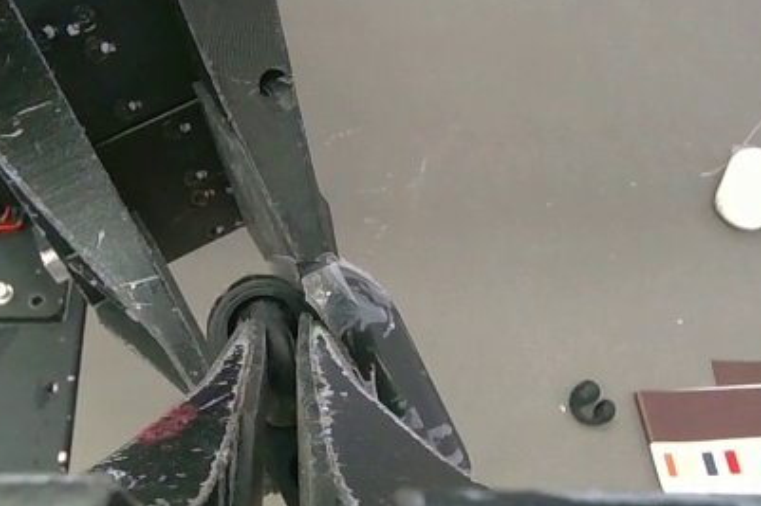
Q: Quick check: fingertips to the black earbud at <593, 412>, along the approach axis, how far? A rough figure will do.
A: It's 12 centimeters.
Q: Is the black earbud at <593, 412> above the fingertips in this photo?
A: No.
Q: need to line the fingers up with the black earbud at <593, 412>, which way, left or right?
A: Should be right.
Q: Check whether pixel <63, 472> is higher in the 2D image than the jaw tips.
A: No.
